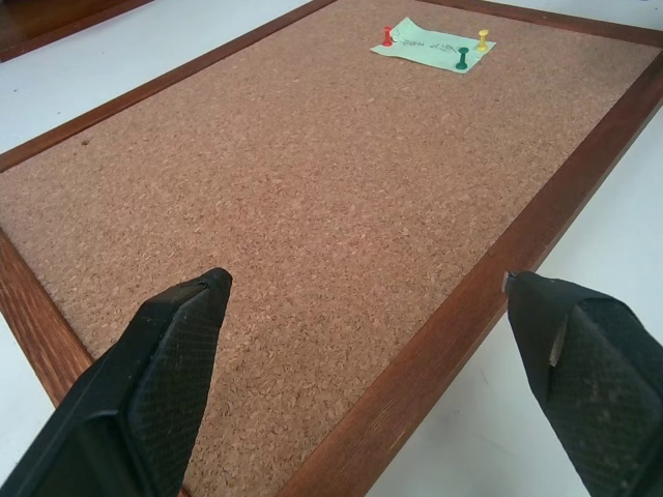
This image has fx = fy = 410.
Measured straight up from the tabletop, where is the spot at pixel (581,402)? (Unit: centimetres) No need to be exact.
7 centimeters.
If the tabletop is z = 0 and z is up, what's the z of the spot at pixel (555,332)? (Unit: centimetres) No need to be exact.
7 centimeters.
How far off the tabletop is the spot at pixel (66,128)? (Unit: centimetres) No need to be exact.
0 centimeters.
